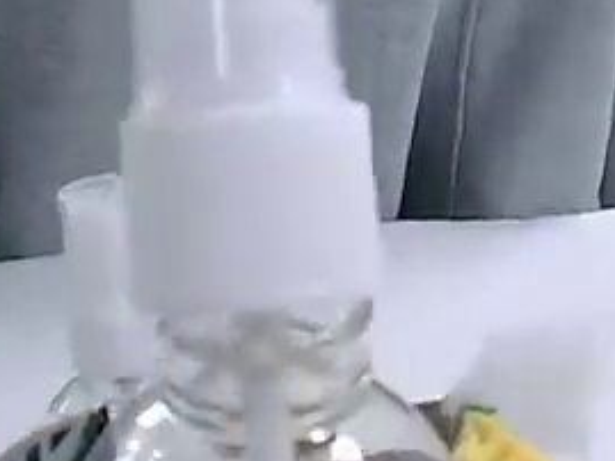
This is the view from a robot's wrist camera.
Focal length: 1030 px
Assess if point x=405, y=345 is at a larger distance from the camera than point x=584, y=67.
No
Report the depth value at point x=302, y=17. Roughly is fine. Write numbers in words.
Nine centimetres
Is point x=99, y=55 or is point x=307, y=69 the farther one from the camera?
Point x=99, y=55
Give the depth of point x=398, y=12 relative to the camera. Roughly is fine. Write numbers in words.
Forty-five centimetres
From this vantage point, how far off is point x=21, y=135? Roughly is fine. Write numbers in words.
Forty-three centimetres
